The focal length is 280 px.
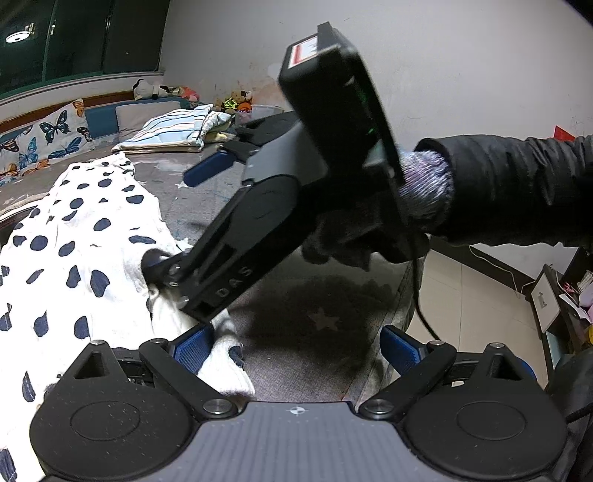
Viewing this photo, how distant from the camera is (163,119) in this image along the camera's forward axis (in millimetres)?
530

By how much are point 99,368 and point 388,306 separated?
19.8 cm

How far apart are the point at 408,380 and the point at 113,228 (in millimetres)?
268

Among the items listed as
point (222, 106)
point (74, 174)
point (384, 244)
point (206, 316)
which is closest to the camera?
point (206, 316)

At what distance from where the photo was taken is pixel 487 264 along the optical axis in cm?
158.4

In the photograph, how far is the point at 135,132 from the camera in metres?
1.64

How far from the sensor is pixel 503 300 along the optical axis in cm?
141.0

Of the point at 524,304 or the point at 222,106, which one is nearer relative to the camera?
the point at 524,304

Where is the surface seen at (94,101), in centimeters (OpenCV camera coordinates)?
(-173.2, -133.7, 154.8)

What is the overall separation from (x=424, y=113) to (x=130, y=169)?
1.64 metres

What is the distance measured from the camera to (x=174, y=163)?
0.42m

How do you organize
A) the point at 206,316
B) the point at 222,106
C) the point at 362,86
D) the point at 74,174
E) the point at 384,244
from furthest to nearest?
the point at 222,106 → the point at 74,174 → the point at 384,244 → the point at 206,316 → the point at 362,86

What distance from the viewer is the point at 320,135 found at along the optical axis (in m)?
0.10

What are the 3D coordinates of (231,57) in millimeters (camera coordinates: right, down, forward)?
(-579, -1736, 1852)

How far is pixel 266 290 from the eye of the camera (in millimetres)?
201

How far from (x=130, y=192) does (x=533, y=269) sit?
2148mm

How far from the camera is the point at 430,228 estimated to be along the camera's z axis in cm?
19.7

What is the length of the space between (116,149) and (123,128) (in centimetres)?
164.5

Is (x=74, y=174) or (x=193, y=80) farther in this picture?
(x=193, y=80)

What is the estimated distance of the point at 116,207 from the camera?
0.25 meters

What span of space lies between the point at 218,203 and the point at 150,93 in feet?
7.44

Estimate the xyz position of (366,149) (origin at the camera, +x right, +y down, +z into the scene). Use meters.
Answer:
(0.028, -0.044, 0.103)

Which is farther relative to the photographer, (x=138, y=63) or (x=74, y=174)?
(x=138, y=63)
